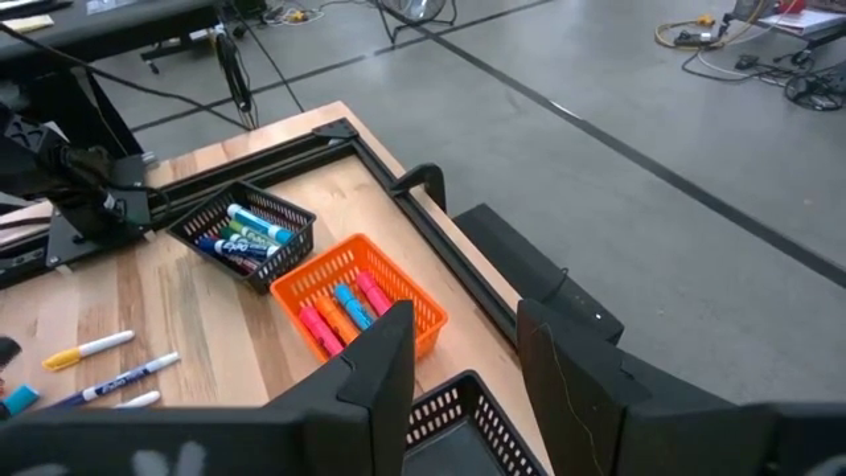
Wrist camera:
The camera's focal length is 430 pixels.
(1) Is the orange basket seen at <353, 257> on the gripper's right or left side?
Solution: Confirmed: left.
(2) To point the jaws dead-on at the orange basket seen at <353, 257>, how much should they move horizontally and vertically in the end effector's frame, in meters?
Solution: In the gripper's own frame, pointing the fingers straight at the orange basket seen at <353, 257> calls for a shift of 0.090 m left and 0.130 m down.
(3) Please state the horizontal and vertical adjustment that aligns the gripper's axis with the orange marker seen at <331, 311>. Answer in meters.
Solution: Aligning the claw with the orange marker seen at <331, 311> in the gripper's own frame takes 0.109 m left and 0.173 m down.
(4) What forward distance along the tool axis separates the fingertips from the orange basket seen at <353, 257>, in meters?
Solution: Roughly 0.343 m.
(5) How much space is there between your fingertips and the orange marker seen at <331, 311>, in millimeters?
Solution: Around 361 mm to the orange marker seen at <331, 311>.
